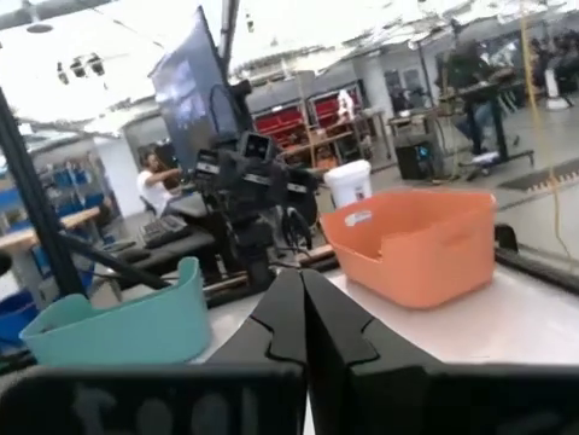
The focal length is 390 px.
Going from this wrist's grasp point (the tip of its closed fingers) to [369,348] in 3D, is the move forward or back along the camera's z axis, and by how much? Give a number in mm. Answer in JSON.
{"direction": "back", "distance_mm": 45}

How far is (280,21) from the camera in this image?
15.004ft

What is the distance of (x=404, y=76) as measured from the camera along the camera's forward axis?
193.62 inches

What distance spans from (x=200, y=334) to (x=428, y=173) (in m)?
4.282

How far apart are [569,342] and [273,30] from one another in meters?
4.806

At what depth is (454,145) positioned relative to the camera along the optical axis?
14.692ft

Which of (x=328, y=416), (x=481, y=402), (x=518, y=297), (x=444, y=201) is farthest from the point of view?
(x=444, y=201)

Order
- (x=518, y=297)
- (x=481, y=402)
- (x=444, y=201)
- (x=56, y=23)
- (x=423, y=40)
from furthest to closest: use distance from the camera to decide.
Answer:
(x=423, y=40) → (x=56, y=23) → (x=444, y=201) → (x=518, y=297) → (x=481, y=402)

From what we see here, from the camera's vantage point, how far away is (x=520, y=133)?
191.89 inches

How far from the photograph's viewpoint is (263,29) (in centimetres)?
456.6

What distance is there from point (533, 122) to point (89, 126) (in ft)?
16.908

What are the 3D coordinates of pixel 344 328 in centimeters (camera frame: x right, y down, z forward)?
(1.0, 2.0, 7.2)

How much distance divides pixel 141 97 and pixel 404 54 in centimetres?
317.2

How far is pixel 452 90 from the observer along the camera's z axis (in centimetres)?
474.3

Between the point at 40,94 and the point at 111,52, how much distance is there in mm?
904

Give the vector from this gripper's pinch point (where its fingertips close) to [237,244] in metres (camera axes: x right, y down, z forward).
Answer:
(-0.107, 0.034, 0.657)

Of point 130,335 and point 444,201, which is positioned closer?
point 130,335

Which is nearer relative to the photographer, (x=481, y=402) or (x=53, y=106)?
(x=481, y=402)

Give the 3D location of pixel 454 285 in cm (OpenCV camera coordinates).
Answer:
(22.7, 9.4, 55.5)

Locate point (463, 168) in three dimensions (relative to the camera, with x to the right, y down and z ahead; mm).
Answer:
(1915, -539, 4441)

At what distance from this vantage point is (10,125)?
62.3 centimetres

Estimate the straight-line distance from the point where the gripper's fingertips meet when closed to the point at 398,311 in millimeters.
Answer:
496

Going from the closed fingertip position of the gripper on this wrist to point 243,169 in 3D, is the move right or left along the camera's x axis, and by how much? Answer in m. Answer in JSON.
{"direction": "left", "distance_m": 0.074}

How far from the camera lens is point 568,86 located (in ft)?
15.572

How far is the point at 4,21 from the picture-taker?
3.779 meters

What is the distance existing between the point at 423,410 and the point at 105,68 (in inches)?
192.92

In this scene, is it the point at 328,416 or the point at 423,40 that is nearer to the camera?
the point at 328,416
